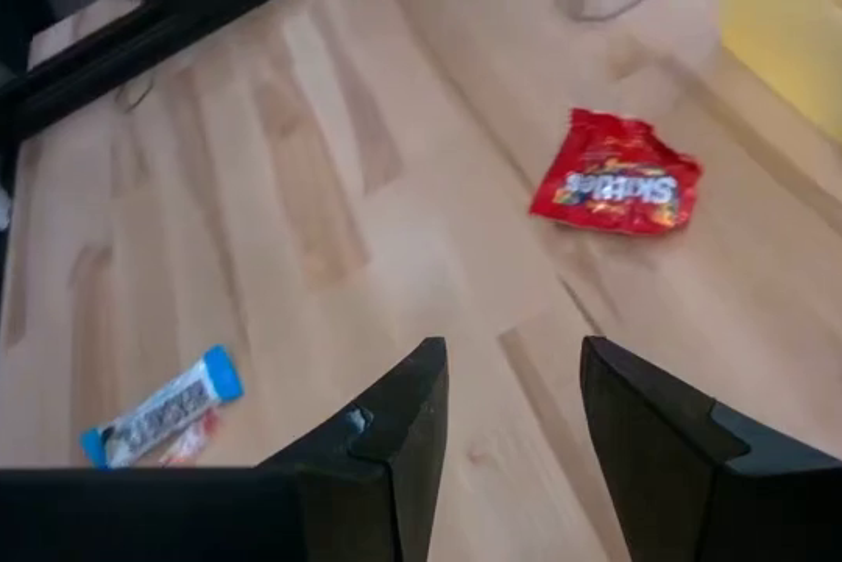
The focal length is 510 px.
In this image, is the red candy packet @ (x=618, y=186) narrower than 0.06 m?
No.

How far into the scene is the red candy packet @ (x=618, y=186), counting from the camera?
0.266 m.

